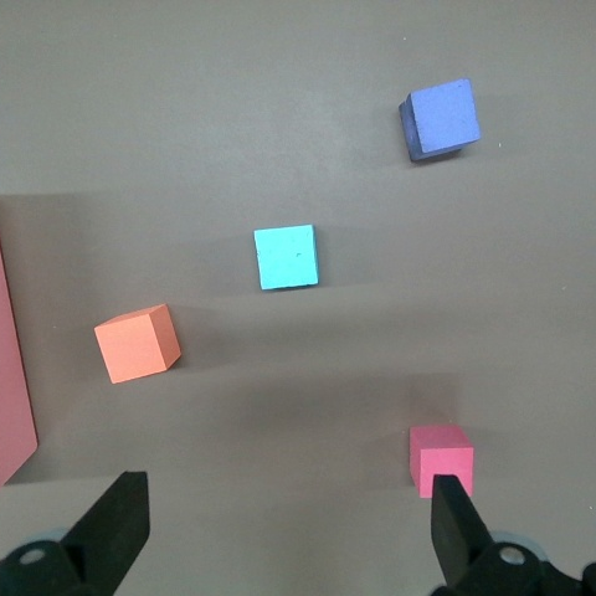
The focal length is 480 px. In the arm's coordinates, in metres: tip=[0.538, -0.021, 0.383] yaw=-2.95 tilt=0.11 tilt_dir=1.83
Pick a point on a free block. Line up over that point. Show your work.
Free block: at (441, 450)
Going straight down, the gripper lands at: (311, 291)
Error right in the image ≈ 0.138 m
Error up in the image ≈ -0.167 m
Image right, in the arm's axes = (cos(yaw), sin(yaw)) = (cos(-2.95), sin(-2.95)) = (-0.982, -0.190)
Image up, in the arm's axes = (-sin(yaw), cos(yaw)) = (0.190, -0.982)
Move = error right · image right + error up · image up = 0.138 · (-0.982, -0.190) + (-0.167) · (0.190, -0.982) = (-0.167, 0.138) m
Goal = tip + move = (0.538, -0.021) + (-0.167, 0.138) = (0.371, 0.117) m
Length of the move = √((-0.167)² + 0.138²) = 0.217 m
Already lined up (within 0.02 m)? 0.217 ≥ 0.02, so no
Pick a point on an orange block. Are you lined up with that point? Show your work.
Orange block: at (138, 342)
Going straight down, the gripper lands at: (311, 291)
Error right in the image ≈ -0.177 m
Error up in the image ≈ -0.037 m
Image right, in the arm's axes = (cos(yaw), sin(yaw)) = (cos(-2.95), sin(-2.95)) = (-0.982, -0.190)
Image up, in the arm's axes = (-sin(yaw), cos(yaw)) = (0.190, -0.982)
Move = error right · image right + error up · image up = -0.177 · (-0.982, -0.190) + (-0.037) · (0.190, -0.982) = (0.167, 0.070) m
Goal = tip + move = (0.538, -0.021) + (0.167, 0.070) = (0.705, 0.049) m
Length of the move = √(0.167² + 0.070²) = 0.181 m
Lined up (within 0.02 m)? 0.181 ≥ 0.02, so no
